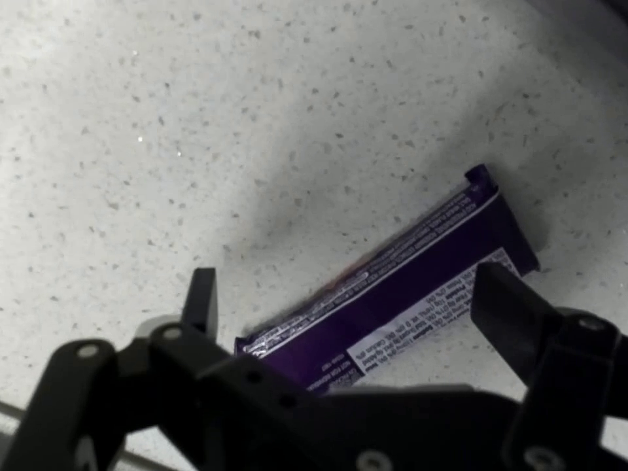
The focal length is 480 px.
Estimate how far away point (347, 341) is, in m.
0.187
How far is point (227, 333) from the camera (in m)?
0.205
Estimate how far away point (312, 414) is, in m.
0.079
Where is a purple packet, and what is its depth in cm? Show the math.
Position in the image: (400, 293)
Edge pixels: (361, 260), (412, 342)
Size in pixels = √((412 - 361)² + (342 - 260)²) = 97 px
True size ≈ 3.7 cm
Depth = focal length × true size / size in pixels = 480 × 3.7 / 97 = 18.3 cm
